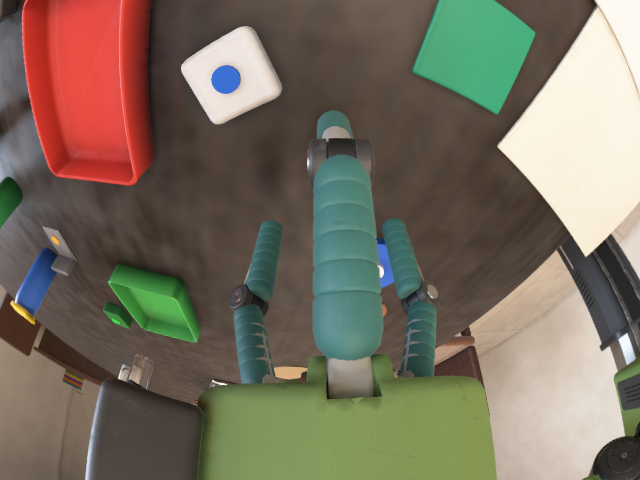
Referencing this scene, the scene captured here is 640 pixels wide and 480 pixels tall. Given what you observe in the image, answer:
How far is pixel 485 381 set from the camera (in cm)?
285.5

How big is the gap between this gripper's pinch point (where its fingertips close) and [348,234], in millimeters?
82

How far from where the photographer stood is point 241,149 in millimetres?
138

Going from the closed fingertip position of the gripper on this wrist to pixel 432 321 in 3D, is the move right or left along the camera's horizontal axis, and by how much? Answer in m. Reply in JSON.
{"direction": "right", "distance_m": 0.042}

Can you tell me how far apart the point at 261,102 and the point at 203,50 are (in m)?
0.039

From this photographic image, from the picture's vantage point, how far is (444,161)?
0.464 feet

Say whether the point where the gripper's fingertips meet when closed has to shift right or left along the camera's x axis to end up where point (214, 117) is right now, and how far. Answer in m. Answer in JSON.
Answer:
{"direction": "left", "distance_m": 0.059}

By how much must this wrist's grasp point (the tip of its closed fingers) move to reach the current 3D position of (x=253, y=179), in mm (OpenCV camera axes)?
(-48, -22, 24)

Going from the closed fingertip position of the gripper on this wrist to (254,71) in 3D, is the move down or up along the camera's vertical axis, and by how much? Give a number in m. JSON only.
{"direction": "up", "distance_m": 0.058}

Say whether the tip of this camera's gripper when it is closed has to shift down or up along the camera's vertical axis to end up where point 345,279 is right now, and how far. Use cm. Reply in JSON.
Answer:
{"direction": "down", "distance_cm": 2.3}

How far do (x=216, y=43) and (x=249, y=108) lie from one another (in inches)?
1.44

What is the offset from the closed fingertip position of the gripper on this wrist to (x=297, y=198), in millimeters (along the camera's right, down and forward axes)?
(-22, -11, 35)

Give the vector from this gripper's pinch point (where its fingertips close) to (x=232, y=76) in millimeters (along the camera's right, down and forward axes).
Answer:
(-46, -57, -36)

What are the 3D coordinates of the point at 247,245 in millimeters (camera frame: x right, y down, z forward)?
(-57, 4, 198)

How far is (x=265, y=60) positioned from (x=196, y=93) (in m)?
0.037

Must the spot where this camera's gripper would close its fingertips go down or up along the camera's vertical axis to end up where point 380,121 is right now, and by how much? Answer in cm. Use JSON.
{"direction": "up", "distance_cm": 4.8}

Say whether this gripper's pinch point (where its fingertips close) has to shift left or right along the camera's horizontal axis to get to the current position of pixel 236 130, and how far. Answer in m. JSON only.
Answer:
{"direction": "left", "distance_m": 0.053}

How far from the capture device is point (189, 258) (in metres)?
0.212

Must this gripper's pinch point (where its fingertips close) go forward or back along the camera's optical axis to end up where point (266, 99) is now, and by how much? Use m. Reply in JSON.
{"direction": "back", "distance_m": 0.024}

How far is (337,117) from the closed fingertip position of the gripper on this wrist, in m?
0.049
